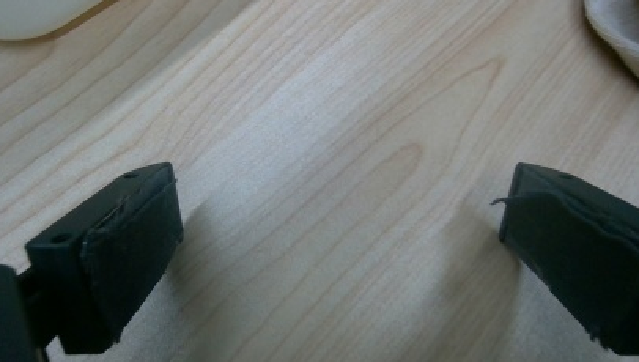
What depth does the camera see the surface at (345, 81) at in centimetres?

11.8 centimeters

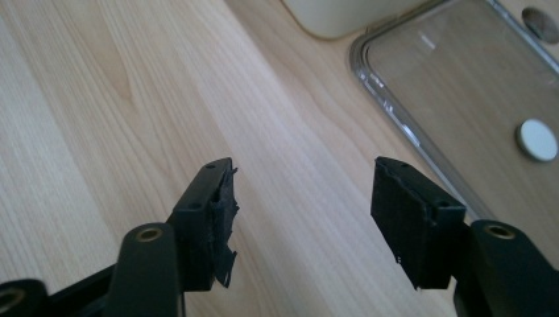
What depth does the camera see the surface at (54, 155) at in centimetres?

15.1 centimeters

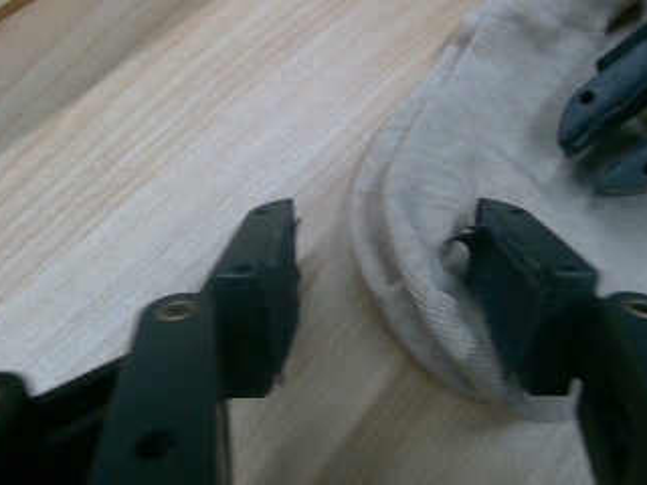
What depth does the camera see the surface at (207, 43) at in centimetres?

14.1 centimeters

